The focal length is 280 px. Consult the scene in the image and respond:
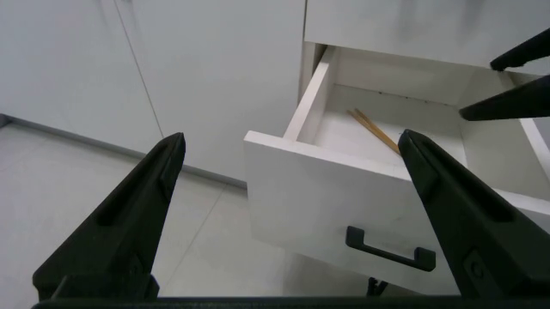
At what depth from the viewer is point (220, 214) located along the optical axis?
82.2cm

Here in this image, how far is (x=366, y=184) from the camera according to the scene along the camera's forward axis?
0.29 meters

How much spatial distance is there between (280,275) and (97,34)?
707 millimetres

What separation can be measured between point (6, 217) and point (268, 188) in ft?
3.01

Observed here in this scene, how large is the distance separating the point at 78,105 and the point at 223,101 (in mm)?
485

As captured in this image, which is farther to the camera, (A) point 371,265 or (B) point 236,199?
(B) point 236,199

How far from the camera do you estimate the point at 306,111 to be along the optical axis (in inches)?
16.32

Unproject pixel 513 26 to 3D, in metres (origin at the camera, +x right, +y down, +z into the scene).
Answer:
(0.327, -0.186, 0.381)

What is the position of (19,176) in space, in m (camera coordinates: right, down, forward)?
(-0.842, 0.051, 0.911)

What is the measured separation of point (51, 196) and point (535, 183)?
44.95 inches

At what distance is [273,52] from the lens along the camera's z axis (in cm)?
51.0

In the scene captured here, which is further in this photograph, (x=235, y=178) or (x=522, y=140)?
(x=235, y=178)

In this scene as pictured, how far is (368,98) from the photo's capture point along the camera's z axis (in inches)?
25.67

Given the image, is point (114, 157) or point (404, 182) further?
point (114, 157)

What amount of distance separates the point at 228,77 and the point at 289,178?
0.34 m

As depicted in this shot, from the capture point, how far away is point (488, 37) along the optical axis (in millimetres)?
398

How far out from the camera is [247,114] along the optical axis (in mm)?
623

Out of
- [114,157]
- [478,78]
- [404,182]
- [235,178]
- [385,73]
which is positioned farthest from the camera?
[114,157]

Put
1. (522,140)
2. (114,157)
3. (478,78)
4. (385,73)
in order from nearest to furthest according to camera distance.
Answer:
(522,140), (478,78), (385,73), (114,157)

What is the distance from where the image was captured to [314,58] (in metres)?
0.51

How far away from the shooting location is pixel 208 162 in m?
0.78

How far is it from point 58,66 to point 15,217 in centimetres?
46.6

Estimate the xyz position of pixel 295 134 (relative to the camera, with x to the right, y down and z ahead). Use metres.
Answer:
(0.027, -0.036, 0.380)
